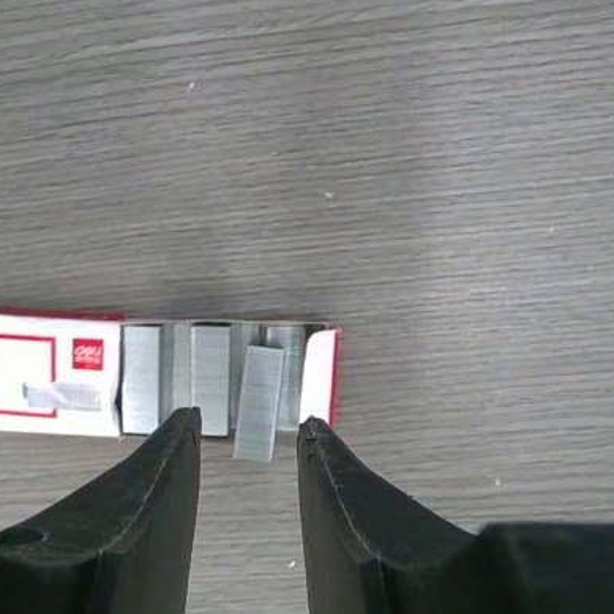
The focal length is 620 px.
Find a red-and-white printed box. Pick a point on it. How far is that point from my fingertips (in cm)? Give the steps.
Where the fingertips would meet: pixel (246, 430), depth ≈ 14.9 cm
Red-and-white printed box: pixel (26, 371), depth ≈ 19.5 cm
Ahead = object depth − fingertip depth = 19.5 − 14.9 = 4.6 cm
Right of the fingertips ≈ -7.1 cm
Down from the fingertips ≈ -1.3 cm
Straight-line distance = √(ahead² + right² + down²) = √(4.6² + (-7.1)² + (-1.3)²) = 8.6 cm
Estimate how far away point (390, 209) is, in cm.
19.1
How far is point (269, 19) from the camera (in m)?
0.182
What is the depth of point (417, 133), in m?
0.187
